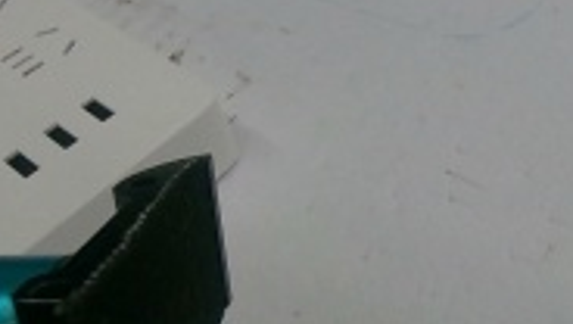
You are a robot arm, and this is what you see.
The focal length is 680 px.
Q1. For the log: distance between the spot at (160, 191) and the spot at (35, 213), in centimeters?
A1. 12 cm.

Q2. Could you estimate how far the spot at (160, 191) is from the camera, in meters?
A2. 0.10 m.

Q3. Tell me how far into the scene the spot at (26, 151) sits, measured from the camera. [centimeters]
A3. 23 cm.

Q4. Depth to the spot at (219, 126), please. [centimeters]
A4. 23 cm.

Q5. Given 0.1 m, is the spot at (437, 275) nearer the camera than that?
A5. Nope.

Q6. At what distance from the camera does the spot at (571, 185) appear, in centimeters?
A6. 21 cm.

